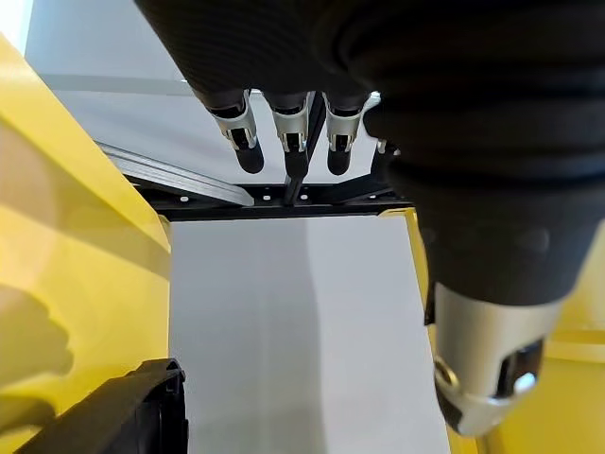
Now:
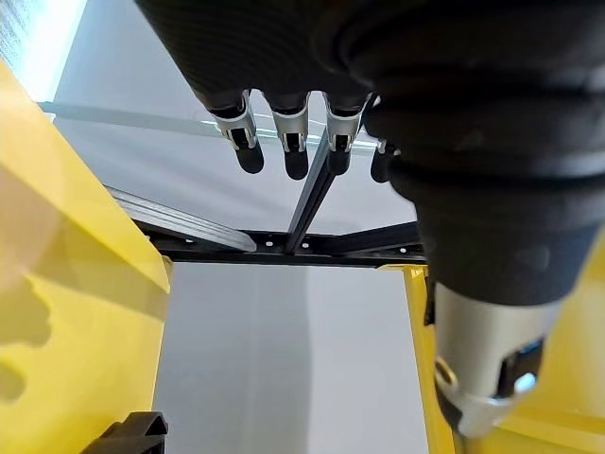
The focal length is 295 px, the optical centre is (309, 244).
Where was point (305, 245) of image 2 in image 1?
[304, 196]
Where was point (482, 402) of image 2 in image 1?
on the gripper
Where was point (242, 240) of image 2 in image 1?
[239, 194]
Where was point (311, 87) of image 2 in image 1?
on the gripper
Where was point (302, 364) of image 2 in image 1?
[310, 317]
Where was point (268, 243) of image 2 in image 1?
[266, 197]
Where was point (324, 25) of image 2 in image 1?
on the gripper
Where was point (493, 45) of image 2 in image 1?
on the gripper
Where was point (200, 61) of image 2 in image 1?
on the gripper
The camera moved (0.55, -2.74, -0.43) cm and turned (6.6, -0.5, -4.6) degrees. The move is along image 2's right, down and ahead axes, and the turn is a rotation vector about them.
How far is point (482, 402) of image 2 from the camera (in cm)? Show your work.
Same point in image 1: it moves with the camera, so can't triangulate
Estimated depth ~ 8.4 cm
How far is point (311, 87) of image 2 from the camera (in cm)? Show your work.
Same point in image 1: it moves with the camera, so can't triangulate
Estimated depth ~ 8.7 cm
